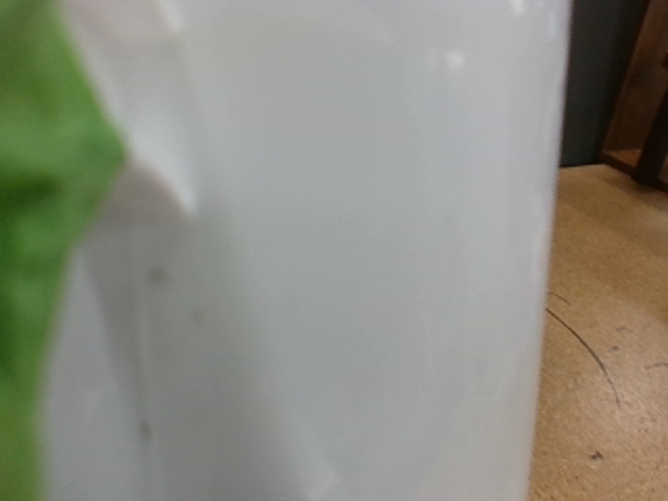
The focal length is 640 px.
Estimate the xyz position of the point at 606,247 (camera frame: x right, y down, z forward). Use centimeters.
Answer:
(24.6, -0.2, 60.3)

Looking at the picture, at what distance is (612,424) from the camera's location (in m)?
0.38

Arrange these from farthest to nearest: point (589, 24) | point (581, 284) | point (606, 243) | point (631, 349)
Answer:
point (589, 24) > point (606, 243) > point (581, 284) > point (631, 349)

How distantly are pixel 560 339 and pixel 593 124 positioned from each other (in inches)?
17.69

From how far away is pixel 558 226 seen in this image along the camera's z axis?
0.64 m

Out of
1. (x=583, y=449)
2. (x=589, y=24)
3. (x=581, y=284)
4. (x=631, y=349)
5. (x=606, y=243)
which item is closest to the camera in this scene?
(x=583, y=449)

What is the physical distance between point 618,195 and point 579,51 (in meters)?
0.18

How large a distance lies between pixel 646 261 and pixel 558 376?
226 mm

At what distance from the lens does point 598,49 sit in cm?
76.5

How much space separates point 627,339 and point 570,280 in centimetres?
8.1

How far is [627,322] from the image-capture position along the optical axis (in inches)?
19.13

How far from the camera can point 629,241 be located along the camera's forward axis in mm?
621

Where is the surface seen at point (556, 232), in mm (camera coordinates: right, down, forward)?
(205, -17, 621)

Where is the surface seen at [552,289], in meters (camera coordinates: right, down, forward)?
(0.168, 0.032, 0.519)

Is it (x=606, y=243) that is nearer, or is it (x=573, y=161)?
(x=606, y=243)

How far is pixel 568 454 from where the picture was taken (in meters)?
0.36

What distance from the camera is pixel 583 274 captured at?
1.796ft

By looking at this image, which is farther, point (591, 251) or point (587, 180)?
point (587, 180)

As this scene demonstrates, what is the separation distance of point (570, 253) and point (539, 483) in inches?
11.59

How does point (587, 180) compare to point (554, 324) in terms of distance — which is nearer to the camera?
point (554, 324)

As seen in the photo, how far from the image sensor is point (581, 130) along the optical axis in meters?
0.81

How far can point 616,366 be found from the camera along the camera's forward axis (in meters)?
0.43

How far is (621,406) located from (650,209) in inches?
14.56
